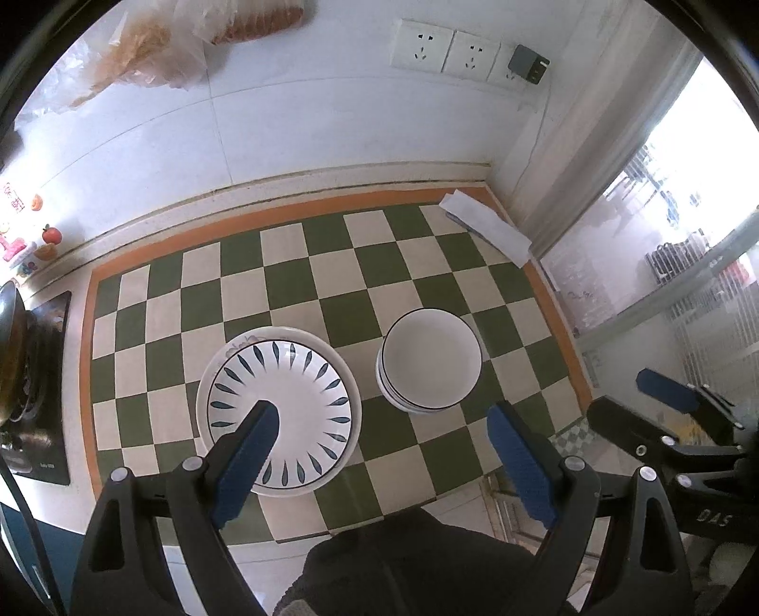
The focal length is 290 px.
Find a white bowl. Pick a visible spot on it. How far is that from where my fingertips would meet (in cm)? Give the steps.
Where the fingertips would meet: at (381, 397), depth ≈ 13.1 cm
White bowl: at (430, 356), depth ≈ 33.3 cm
Forward = object depth − fingertip depth = 33.3 − 13.1 = 20.2 cm
Right of the fingertips ≈ 5.7 cm
Down from the fingertips ≈ 0.5 cm
Straight-line distance = √(forward² + right² + down²) = √(20.2² + 5.7² + 0.5²) = 21.0 cm
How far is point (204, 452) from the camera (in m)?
0.312
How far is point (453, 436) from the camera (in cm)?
37.5
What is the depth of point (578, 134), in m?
0.358
